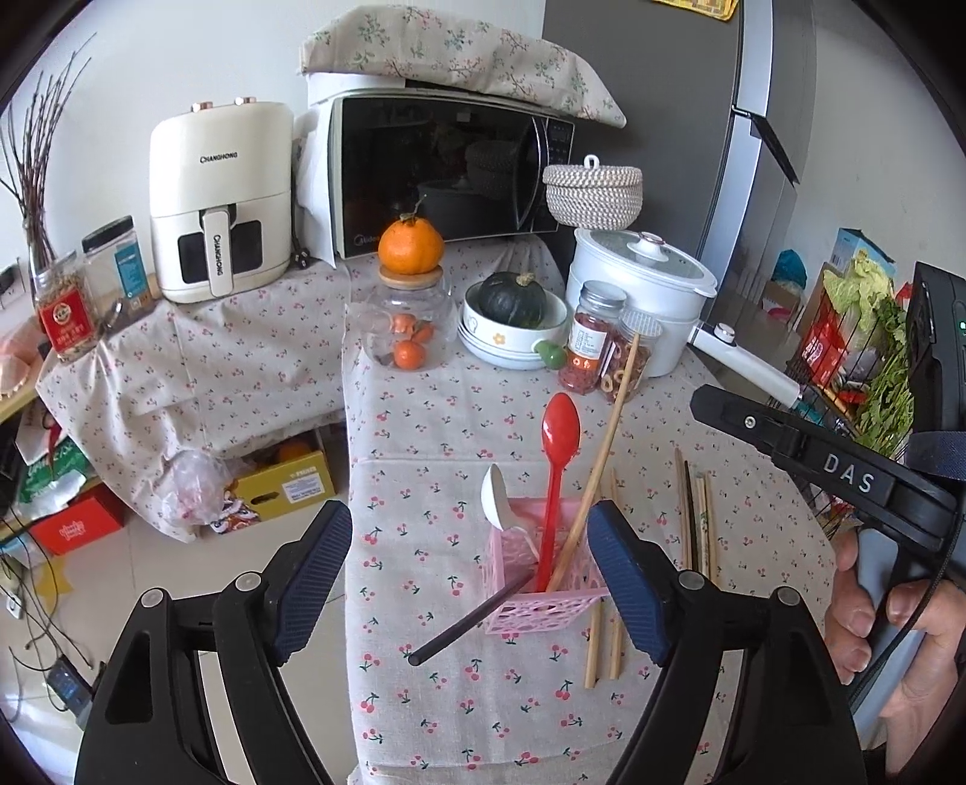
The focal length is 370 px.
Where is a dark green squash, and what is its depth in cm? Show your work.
Position in the image: (508, 298)
Endpoints: (477, 294), (545, 302)
Apparent span = √((545 - 477)² + (302 - 294)²) = 68 px
Physical span ≈ 9.6 cm
Depth = focal length × physical span / apparent span = 370 × 9.6 / 68 = 52.2 cm
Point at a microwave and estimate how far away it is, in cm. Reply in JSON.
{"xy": [464, 156], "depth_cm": 49.1}
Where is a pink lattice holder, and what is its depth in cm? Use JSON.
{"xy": [528, 611], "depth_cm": 22.5}
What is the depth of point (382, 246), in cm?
41.9
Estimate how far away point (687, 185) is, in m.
0.573
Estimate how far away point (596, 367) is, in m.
0.476
